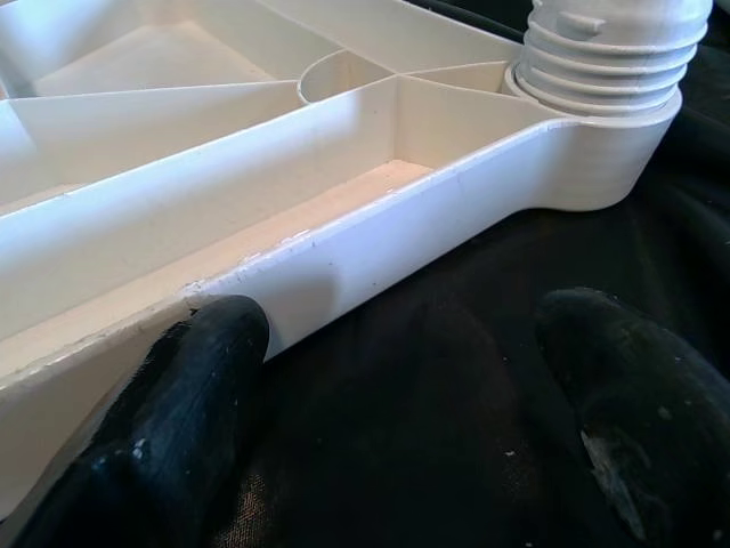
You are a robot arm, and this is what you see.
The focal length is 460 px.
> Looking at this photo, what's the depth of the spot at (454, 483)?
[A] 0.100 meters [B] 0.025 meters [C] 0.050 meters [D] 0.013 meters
A
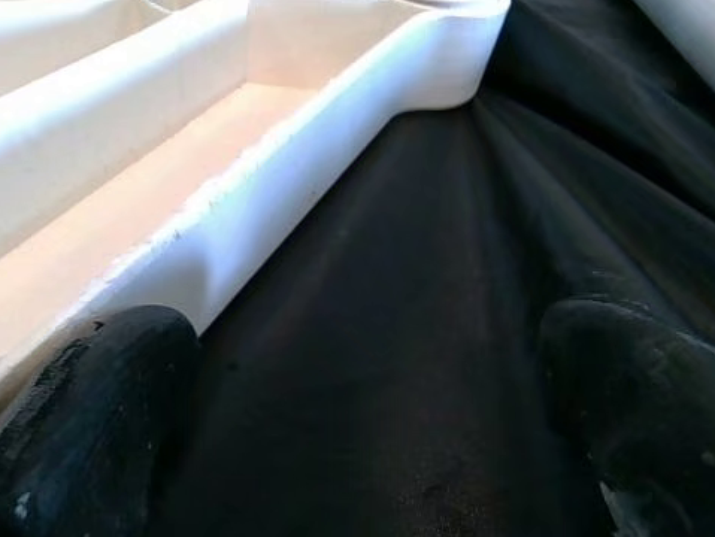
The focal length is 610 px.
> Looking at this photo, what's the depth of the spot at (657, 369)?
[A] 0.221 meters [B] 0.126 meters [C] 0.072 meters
C
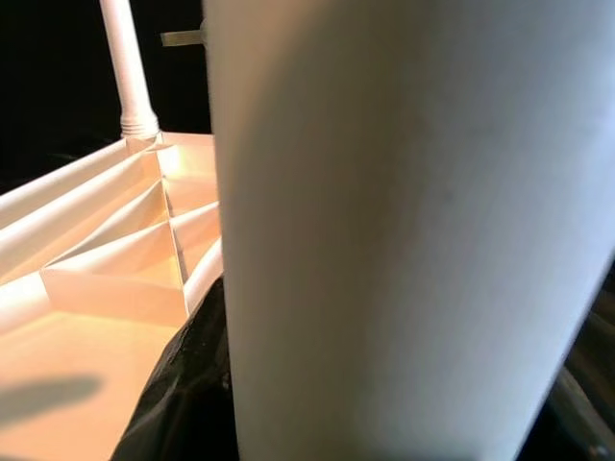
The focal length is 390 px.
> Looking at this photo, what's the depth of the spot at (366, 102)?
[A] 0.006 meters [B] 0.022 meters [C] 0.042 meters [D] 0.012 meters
C
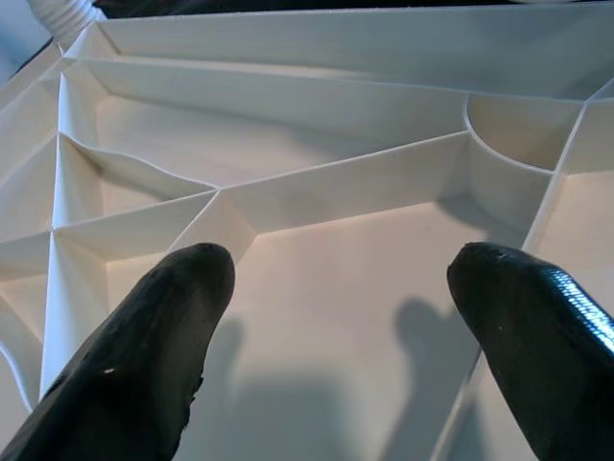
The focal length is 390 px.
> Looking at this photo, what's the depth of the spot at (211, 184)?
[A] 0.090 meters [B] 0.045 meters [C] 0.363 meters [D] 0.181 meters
D
